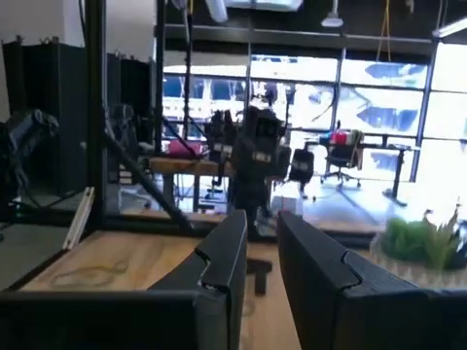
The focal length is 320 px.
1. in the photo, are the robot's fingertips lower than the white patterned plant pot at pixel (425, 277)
No.
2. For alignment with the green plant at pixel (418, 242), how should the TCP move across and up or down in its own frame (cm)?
Shift 23.0 cm right and 17.9 cm down.
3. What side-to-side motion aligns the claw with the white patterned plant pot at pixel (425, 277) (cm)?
Estimate: 22.3 cm right.
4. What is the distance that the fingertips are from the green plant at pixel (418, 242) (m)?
Looks like 0.396 m.
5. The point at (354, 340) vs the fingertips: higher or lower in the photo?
The point at (354, 340) is lower in the photo.
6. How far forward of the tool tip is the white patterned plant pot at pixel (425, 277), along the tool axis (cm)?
22.7 cm ahead.
